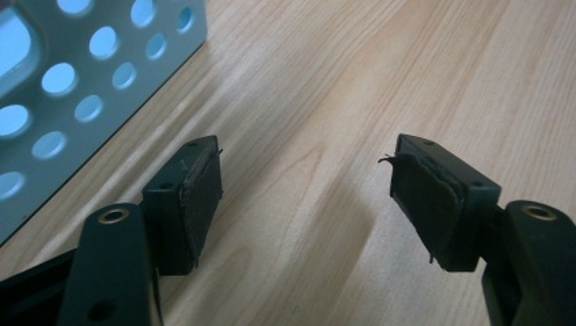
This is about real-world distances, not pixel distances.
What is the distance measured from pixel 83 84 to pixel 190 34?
45 millimetres

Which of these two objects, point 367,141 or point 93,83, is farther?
point 367,141

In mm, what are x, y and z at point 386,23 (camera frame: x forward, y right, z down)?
(146, 50, -69)

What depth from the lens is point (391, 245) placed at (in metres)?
0.11

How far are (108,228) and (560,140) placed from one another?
18.4 centimetres

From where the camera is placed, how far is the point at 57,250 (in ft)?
0.32

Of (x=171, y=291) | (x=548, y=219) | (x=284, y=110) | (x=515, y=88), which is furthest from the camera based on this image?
(x=515, y=88)

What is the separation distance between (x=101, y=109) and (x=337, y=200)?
86 mm

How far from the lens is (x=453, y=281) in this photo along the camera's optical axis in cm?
10.8

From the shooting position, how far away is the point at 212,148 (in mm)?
91

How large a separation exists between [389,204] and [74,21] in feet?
0.37

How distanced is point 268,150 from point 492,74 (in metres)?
0.12

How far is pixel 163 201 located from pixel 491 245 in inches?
3.04

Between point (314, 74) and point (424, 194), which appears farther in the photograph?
point (314, 74)

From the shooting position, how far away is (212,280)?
0.10m

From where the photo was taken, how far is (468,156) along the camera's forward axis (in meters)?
0.13

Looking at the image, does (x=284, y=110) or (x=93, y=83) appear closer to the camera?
(x=93, y=83)

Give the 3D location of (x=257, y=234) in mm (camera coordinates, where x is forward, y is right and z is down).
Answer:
(105, -10, 26)

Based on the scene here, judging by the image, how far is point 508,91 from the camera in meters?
0.14

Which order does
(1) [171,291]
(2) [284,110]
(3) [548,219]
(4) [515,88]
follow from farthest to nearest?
(4) [515,88], (2) [284,110], (1) [171,291], (3) [548,219]

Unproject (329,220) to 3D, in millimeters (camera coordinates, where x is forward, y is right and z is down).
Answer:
(110, 16, 22)

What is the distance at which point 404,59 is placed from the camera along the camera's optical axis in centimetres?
14.0

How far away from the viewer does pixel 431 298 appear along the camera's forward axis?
0.345 ft
